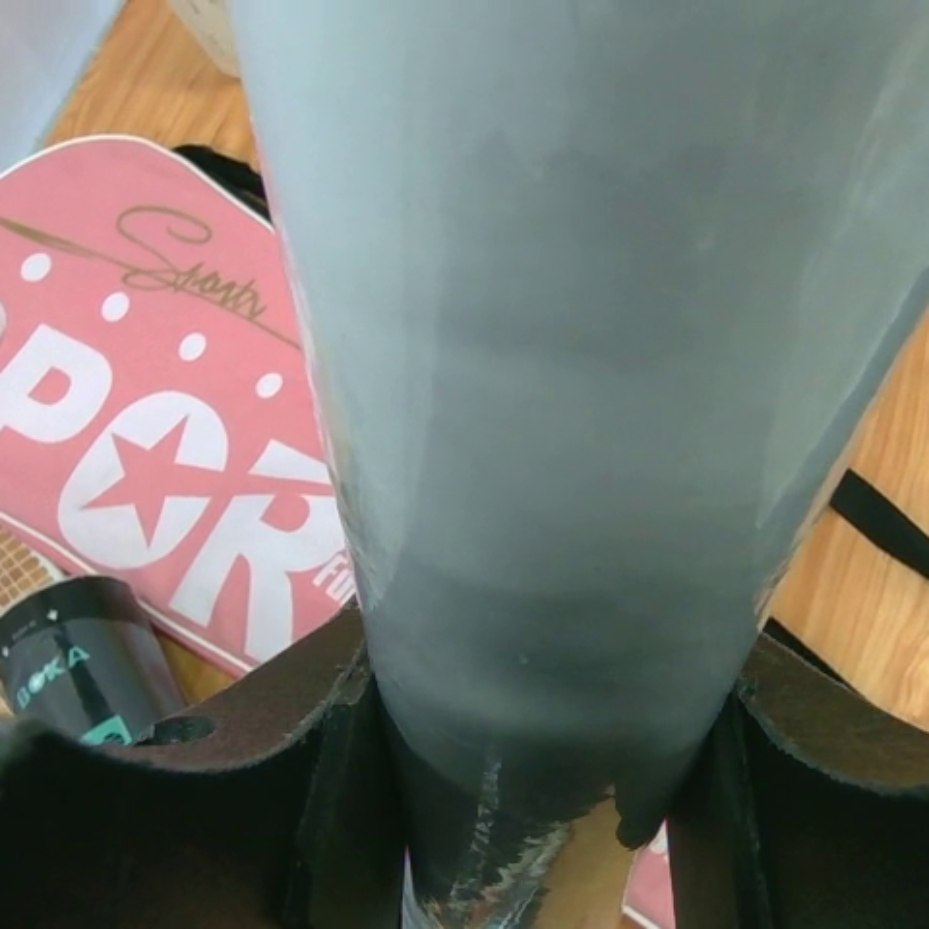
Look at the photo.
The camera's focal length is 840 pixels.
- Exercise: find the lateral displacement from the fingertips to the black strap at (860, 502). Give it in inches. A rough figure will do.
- Right 5 in
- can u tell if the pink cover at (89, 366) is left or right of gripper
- Left
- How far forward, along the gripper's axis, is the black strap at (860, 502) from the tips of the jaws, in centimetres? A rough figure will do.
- ~14 cm
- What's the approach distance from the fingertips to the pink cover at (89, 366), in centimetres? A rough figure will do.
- ~28 cm
